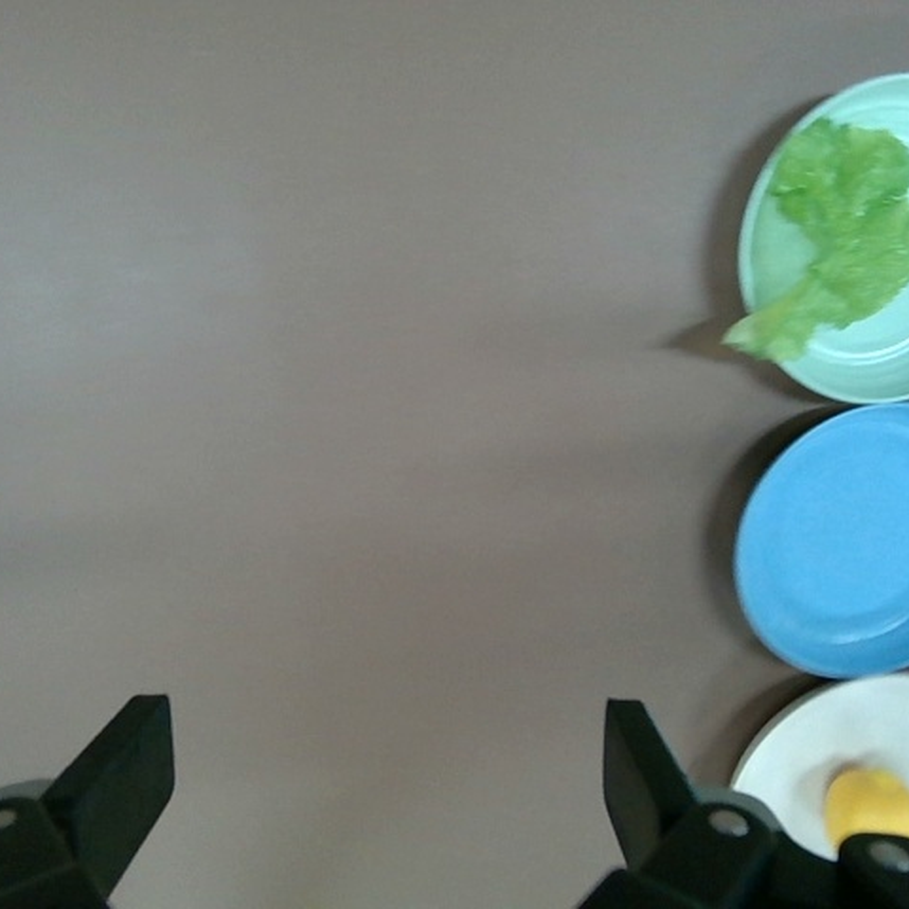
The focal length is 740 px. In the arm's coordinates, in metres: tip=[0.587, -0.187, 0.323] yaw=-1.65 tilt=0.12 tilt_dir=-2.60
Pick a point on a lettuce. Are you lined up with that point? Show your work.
Lettuce: pixel (841, 178)
Spot straight below the gripper: (382, 465)
Error right in the image ≈ 0.284 m
Error up in the image ≈ 0.174 m
Image right, in the arm's axes = (cos(yaw), sin(yaw)) = (cos(-1.65), sin(-1.65)) = (-0.079, -0.997)
Image up, in the arm's axes = (-sin(yaw), cos(yaw)) = (0.997, -0.079)
Move = error right * image right + error up * image up = 0.284 * (-0.079, -0.997) + 0.174 * (0.997, -0.079) = (0.151, -0.297) m
Goal = tip + move = (0.587, -0.187) + (0.151, -0.297) = (0.738, -0.484) m
Length of the move = sqrt(0.151^2 + (-0.297)^2) = 0.333 m
Lined up (within 0.02 m)? 0.333 >= 0.02, so no
